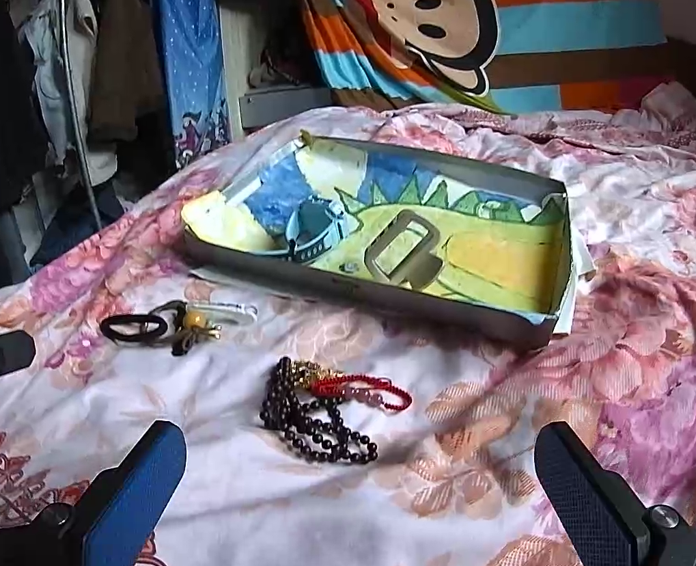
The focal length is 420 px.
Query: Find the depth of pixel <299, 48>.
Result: Its depth is about 141.2 cm.
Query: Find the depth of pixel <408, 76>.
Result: Its depth is about 140.5 cm.
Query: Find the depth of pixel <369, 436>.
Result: Its depth is about 23.9 cm.
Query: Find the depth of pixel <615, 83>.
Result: Its depth is about 127.2 cm.
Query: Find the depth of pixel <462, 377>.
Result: Its depth is about 28.2 cm.
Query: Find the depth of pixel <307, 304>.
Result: Its depth is about 34.3 cm.
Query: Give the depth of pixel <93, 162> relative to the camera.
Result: It's roughly 98.2 cm from the lens.
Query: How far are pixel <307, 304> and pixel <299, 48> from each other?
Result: approx 141.1 cm
